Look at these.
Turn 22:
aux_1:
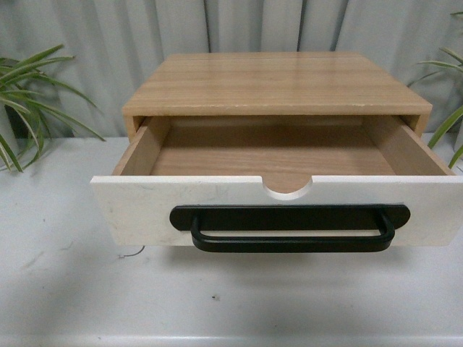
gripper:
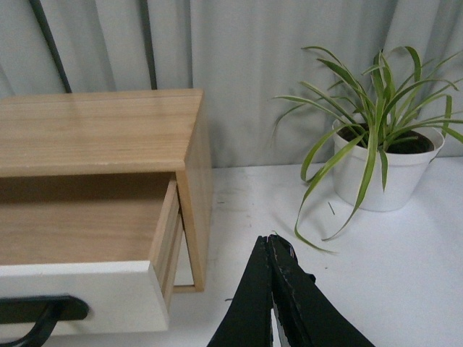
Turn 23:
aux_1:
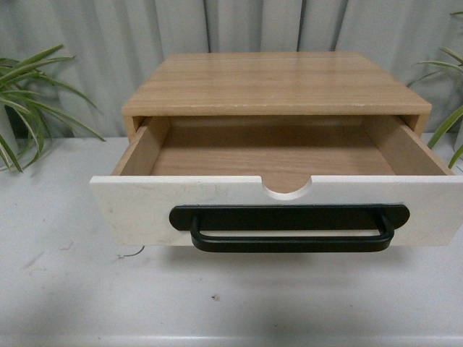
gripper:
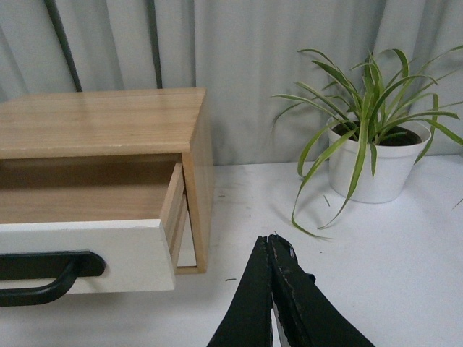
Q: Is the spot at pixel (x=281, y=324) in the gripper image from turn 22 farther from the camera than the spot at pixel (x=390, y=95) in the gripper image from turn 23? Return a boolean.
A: false
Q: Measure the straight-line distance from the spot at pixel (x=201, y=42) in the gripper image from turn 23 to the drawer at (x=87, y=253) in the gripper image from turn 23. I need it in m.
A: 0.426 m
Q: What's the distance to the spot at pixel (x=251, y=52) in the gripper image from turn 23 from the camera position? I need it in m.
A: 0.535 m
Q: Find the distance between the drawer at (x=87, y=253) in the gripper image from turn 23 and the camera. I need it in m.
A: 0.216 m
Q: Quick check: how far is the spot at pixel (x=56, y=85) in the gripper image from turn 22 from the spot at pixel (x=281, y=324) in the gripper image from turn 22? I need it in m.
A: 0.584 m
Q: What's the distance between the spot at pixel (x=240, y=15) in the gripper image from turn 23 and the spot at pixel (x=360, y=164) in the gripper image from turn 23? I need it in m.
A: 0.326 m
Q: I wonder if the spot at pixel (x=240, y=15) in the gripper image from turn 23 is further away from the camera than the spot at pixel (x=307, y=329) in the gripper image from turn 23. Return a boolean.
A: true
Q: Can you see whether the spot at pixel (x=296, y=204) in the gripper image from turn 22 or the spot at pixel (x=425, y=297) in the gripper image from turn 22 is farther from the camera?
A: the spot at pixel (x=296, y=204) in the gripper image from turn 22
